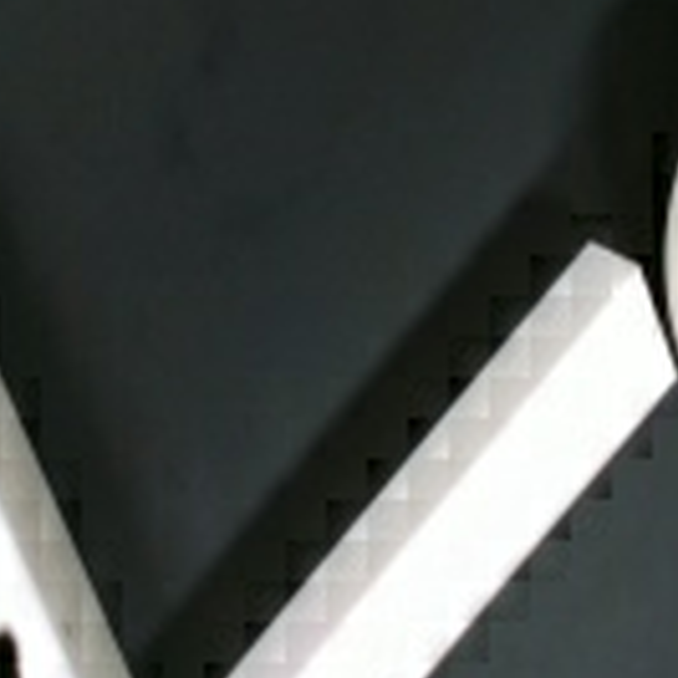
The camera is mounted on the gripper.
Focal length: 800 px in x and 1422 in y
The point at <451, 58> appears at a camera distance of 227 mm.
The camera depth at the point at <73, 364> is 224 mm.
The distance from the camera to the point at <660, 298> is 242 mm.
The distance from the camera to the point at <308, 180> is 226 mm.
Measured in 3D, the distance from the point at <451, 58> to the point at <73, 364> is 116 mm.
